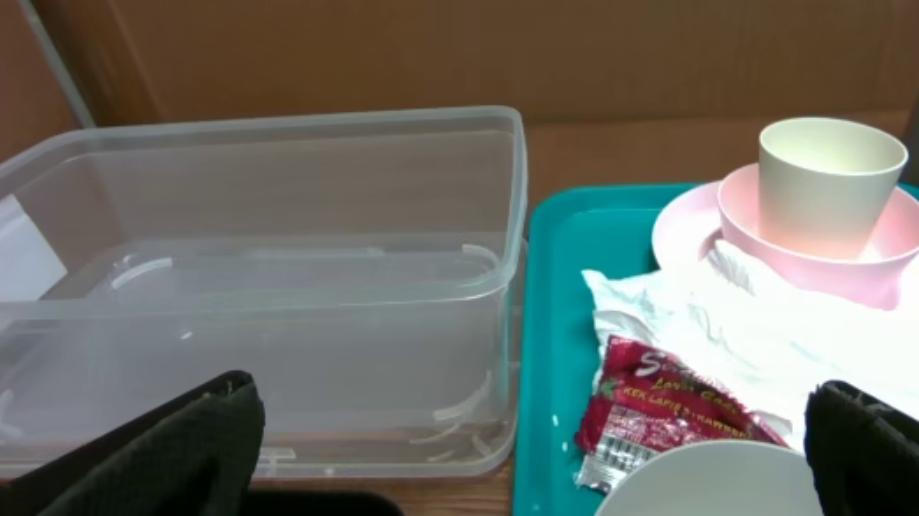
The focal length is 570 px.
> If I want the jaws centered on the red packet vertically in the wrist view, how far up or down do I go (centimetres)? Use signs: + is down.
12.1
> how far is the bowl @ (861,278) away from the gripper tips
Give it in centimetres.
27.1
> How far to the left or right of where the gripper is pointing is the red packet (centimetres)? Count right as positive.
5.4
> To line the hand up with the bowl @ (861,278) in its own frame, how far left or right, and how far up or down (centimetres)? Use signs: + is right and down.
17.3, 9.8
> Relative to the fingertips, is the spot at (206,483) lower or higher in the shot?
lower
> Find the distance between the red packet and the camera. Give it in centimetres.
25.1
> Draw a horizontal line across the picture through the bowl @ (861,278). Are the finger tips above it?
no
